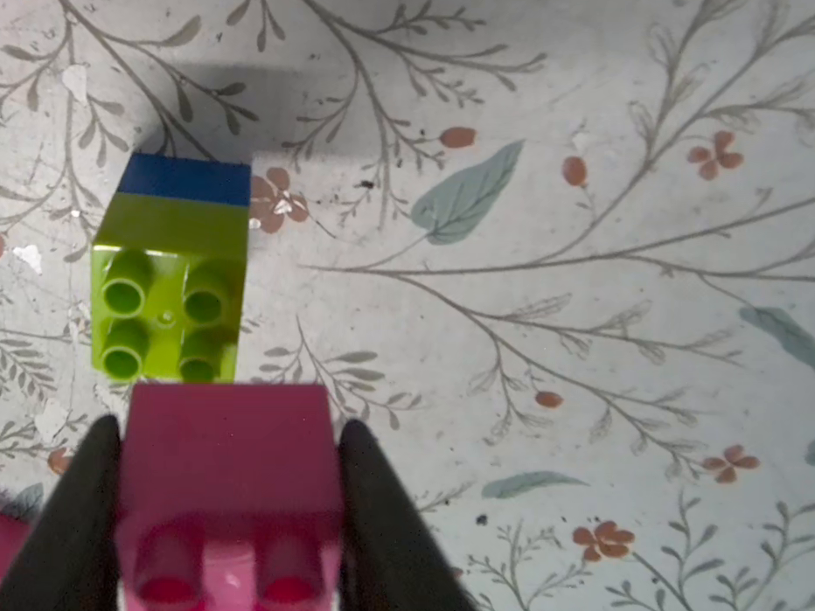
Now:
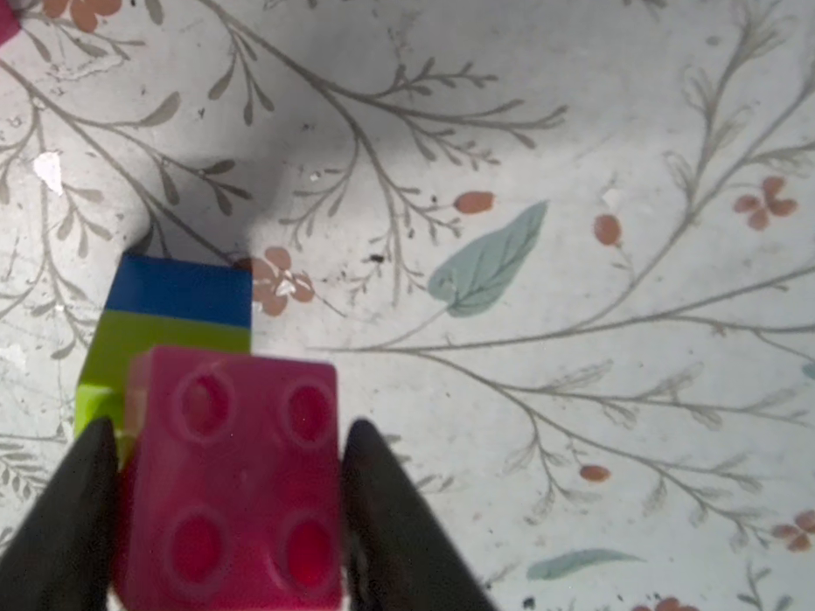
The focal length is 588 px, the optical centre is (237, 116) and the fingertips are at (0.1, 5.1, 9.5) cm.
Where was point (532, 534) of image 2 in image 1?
[489, 454]
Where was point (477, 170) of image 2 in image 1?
[463, 107]
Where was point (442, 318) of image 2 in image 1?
[421, 244]
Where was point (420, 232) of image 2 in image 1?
[407, 162]
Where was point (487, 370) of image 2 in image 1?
[459, 296]
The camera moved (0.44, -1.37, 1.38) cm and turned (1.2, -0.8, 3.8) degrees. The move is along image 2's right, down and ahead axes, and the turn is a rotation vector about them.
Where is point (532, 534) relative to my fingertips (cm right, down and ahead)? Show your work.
Same point in image 1: (489, 454)
Lens distortion: small
Without the rotation = (489, 454) rotated by (-1.2, 0.8, -3.8) degrees = (525, 455)
Shift in y = 455 - 534 = -79 px
Pixels from centre = 455 - 116 = 339 px
Depth = (focal length × move down - pixels from centre × move ahead) / shift = (588 × (-1.37) - 339 × 1.38) / (-79) = (-805.56 - 467.82) / (-79) = -1273.38 / (-79) = 16.1 cm
Right of the camera ≈ 8.1 cm
Down from the camera ≈ 10.7 cm
Offset = (right, down, depth) - fingertips = (8.1, 10.7, 16.1) - (0.1, 5.1, 9.5) = (8.0, 5.6, 6.6) cm
Between the fingers? no
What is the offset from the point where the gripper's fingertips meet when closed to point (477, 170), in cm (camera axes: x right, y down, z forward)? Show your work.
Same point in image 1: (463, 107)
Lens distortion: small
Without the rotation = (463, 107) rotated by (-1.2, 0.8, -3.8) degrees = (472, 104)
Shift in y = 104 - 170 = -66 px
Pixels from centre = 104 - 116 = -12 px
Depth = (focal length × move down - pixels from centre × move ahead) / shift = (588 × (-1.37) - (-12) × 1.38) / (-66) = (-805.56 - (-16.56)) / (-66) = -789 / (-66) = 12.0 cm
Right of the camera = (x - centre x) × depth / focal length = (477 - 237) × 12.0 / 588 = 4.9 cm
Down from the camera = (y - centre y) × depth / focal length = (170 - 116) × 12.0 / 588 = 1.1 cm
Offset = (right, down, depth) - fingertips = (4.9, 1.1, 12.0) - (0.1, 5.1, 9.5) = (4.8, -4.0, 2.5) cm
Between the fingers? no
